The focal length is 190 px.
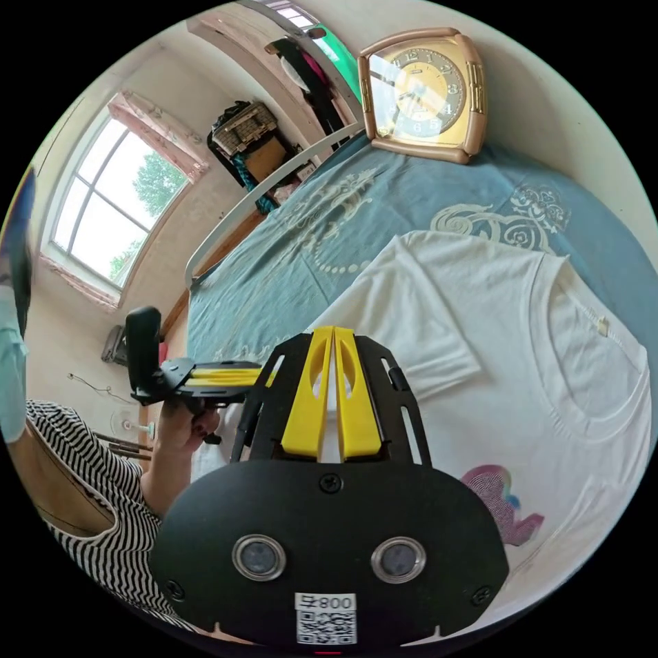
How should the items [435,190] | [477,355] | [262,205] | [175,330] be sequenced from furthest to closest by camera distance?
[175,330], [262,205], [435,190], [477,355]

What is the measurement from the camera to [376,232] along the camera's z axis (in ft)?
0.955

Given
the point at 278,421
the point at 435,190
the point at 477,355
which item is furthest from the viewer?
the point at 435,190

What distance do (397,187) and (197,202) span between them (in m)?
2.819

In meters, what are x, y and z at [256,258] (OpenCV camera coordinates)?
(-0.190, -0.187, 0.472)

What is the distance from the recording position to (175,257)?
227.8 cm

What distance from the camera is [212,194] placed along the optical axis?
6.263ft

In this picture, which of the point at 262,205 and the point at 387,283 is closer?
the point at 387,283

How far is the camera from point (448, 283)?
192 mm

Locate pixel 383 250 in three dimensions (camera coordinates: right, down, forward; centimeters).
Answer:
(7.7, -11.2, 25.5)

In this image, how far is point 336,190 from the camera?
0.420 meters

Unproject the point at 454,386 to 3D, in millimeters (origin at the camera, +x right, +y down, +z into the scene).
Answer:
(117, 53, 152)

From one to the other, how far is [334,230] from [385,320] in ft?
0.765

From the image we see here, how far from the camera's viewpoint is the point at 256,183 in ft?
5.140

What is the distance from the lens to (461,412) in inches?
5.48

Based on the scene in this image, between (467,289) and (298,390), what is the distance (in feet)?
0.675

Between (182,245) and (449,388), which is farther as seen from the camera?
(182,245)

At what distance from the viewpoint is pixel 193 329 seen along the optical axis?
515 millimetres

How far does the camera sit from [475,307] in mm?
167

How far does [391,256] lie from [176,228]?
10.238 ft

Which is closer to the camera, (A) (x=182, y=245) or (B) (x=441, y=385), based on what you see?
(B) (x=441, y=385)

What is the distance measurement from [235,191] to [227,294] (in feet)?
8.173

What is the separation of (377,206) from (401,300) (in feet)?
0.725
